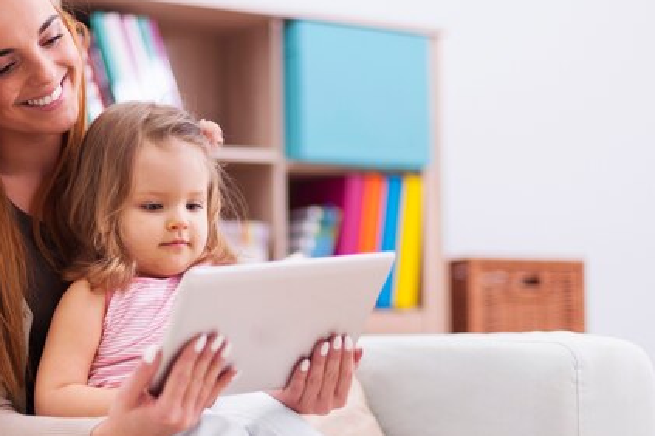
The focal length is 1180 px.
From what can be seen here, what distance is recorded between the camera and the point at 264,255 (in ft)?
9.27

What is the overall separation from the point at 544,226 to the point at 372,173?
2.84ft

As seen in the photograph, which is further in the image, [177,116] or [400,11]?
[400,11]

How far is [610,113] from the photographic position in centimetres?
382

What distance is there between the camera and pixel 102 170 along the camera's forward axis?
1380 millimetres

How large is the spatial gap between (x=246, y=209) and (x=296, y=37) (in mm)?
435

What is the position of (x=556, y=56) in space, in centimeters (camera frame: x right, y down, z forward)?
(71, -50, 375)

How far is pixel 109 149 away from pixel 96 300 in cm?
19

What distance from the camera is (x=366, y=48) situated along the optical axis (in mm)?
2933

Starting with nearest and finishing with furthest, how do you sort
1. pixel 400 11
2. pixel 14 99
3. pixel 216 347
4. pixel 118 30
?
1. pixel 216 347
2. pixel 14 99
3. pixel 118 30
4. pixel 400 11

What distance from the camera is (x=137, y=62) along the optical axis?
106 inches

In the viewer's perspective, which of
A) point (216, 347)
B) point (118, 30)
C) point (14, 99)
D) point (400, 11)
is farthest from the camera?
point (400, 11)

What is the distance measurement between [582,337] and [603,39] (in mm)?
2405

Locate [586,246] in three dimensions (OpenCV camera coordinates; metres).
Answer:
(0.80, 0.09, 3.72)

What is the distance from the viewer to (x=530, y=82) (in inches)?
145

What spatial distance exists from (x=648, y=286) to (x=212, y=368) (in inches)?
115

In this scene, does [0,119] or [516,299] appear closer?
[0,119]

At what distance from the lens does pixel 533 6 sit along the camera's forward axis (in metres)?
3.72

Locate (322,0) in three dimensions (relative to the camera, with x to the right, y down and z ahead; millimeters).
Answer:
(-14, -615, 3376)

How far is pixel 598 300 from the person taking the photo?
369 cm

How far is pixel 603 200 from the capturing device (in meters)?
3.77

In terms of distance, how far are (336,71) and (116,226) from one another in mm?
1586

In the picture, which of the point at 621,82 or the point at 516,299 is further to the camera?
the point at 621,82
